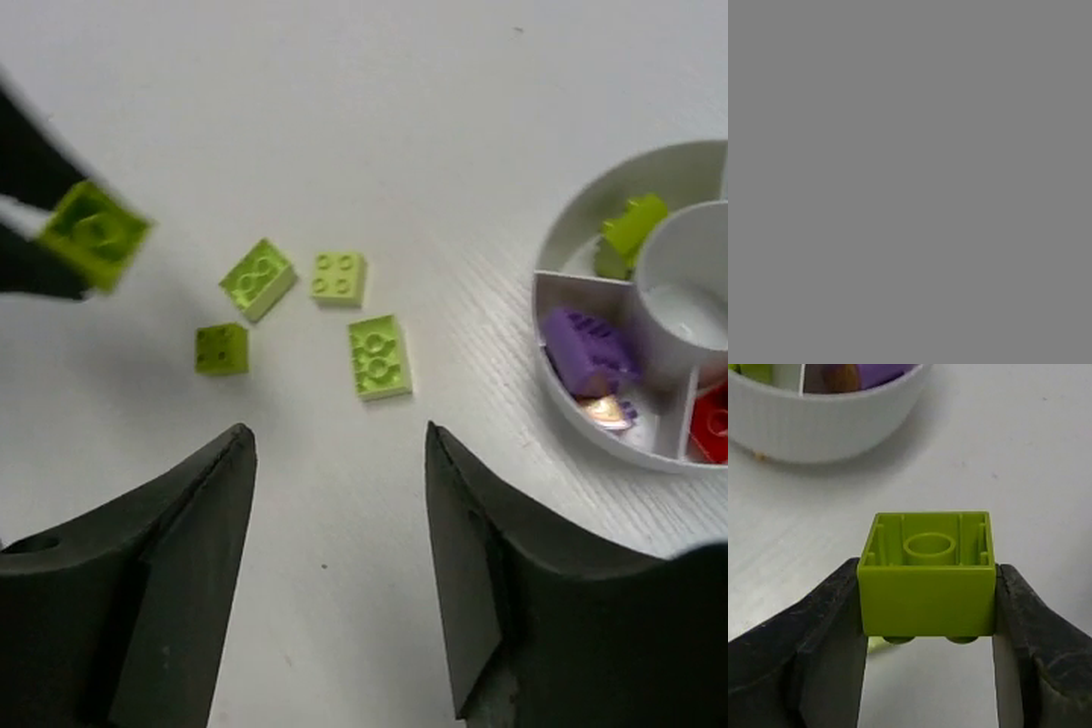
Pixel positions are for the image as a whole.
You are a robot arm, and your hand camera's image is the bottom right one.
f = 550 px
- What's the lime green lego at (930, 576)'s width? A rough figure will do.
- 3 cm
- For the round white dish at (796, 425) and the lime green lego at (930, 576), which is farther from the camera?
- the round white dish
